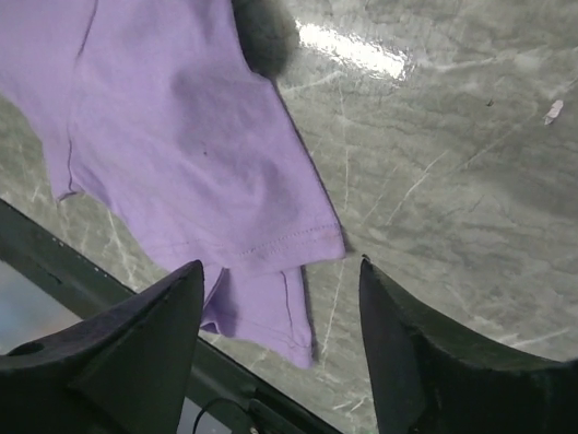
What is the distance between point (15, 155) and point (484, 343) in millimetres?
439

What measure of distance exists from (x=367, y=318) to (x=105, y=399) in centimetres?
7.6

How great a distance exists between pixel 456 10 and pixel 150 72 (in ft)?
0.448

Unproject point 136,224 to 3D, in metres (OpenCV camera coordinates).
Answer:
(-0.115, 0.006, 0.325)

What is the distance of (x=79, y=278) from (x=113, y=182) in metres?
0.197

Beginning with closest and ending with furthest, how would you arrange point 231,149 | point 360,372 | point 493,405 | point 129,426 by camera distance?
point 493,405 → point 129,426 → point 231,149 → point 360,372

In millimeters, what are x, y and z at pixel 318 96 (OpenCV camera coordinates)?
(14, -55, 197)

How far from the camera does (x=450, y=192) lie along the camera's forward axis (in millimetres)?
185

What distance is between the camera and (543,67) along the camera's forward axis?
0.473ft

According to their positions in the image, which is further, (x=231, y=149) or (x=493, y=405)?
(x=231, y=149)

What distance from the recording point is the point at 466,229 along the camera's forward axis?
190 mm

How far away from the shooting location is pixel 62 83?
10.25 inches

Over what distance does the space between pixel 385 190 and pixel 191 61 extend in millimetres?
105

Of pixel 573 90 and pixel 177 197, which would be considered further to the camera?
pixel 177 197

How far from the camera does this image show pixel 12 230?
492 millimetres

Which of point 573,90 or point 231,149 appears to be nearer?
point 573,90

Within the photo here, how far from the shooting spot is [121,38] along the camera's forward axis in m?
0.207

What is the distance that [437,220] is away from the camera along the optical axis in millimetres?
195

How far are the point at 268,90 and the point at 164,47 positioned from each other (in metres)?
0.051

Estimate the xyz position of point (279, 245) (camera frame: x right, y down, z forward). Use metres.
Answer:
(-0.006, 0.016, 0.246)

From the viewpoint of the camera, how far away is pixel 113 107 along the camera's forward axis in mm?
242

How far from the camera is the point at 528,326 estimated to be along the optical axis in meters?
0.197

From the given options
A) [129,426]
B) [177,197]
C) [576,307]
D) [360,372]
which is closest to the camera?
[129,426]
